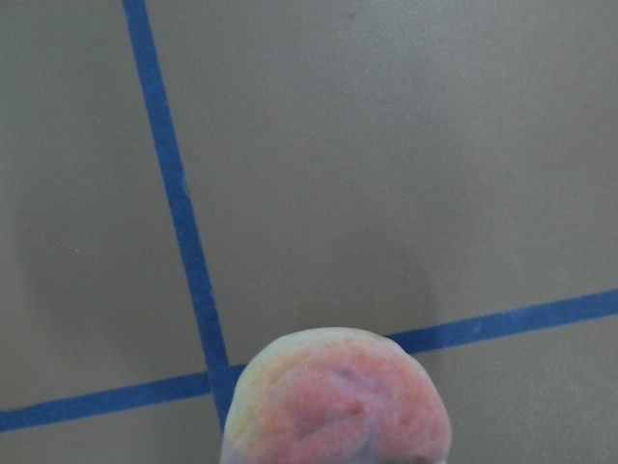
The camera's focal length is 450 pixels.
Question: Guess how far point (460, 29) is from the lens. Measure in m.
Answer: 0.184 meters

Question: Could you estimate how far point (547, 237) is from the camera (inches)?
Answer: 7.1 inches

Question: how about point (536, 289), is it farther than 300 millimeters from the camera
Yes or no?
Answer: no

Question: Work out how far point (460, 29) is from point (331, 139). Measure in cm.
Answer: 6.9 centimeters

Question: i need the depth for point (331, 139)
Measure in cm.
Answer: 18.8 centimeters

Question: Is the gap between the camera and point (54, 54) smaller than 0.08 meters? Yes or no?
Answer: no

